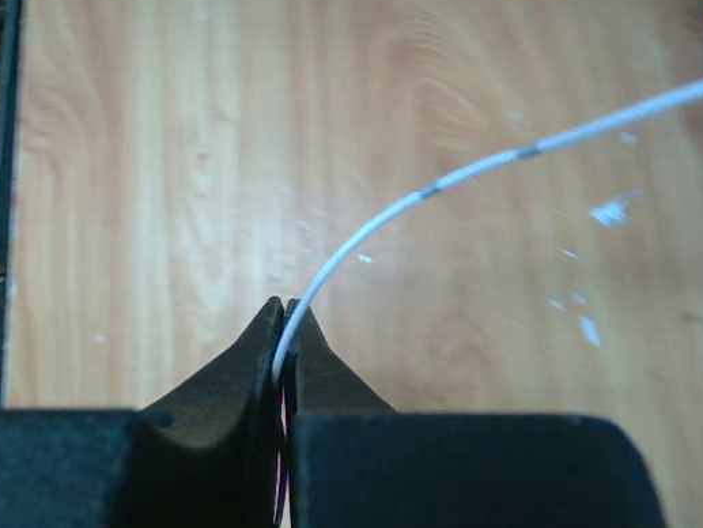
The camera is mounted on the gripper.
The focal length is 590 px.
Question: Next: the surface at <79, 460> or the surface at <259, 139>, which is closer to the camera?
Answer: the surface at <79, 460>

Question: Please tell me the depth of the surface at <70, 525> as seen from the camera. Answer in centimetres. A rough figure will do. Write numbers in words.
Answer: three centimetres

Question: From the camera, how far is the surface at <662, 212>, in centimetres? A rough figure will do. Write numbers in words.
Answer: twenty-one centimetres

Question: Estimate how far from the lens the surface at <578, 272> is. Answer in centimetres. A rough figure will do. Write numbers in words.
Answer: twenty-one centimetres

Question: If you measured straight from the surface at <662, 212> to the surface at <578, 272> with a ruler, what would you get, in centimetres? A rough figure will do. Write numbers in words.
Answer: four centimetres

Question: Please report the distance between the lens and the surface at <423, 398>. Answer in centimetres. A rough figure will do. Write numbers in words.
Answer: twenty centimetres

Question: How far is the surface at <371, 255> from where the picture was taken, in centimetres? A rough figure will do. Write numbers in words.
Answer: twenty-one centimetres

